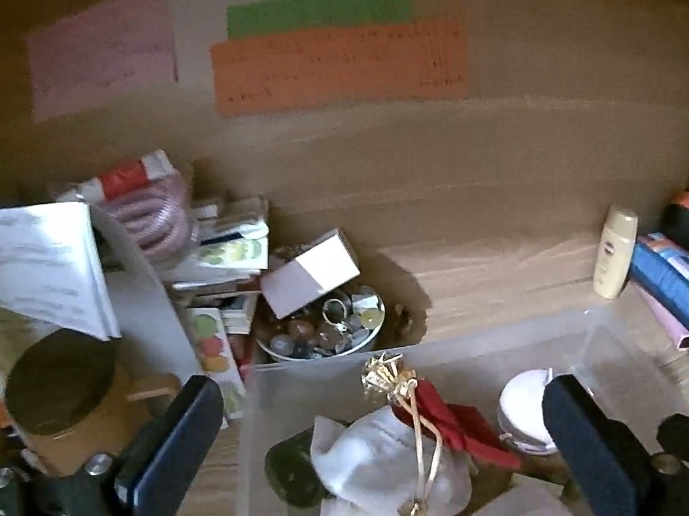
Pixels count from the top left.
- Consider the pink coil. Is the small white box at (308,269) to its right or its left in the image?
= right
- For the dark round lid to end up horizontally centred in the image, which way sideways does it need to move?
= right
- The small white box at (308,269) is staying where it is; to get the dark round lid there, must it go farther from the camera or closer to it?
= farther
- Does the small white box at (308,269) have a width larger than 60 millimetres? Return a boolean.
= False
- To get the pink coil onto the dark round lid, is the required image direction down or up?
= down
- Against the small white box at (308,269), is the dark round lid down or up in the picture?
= down
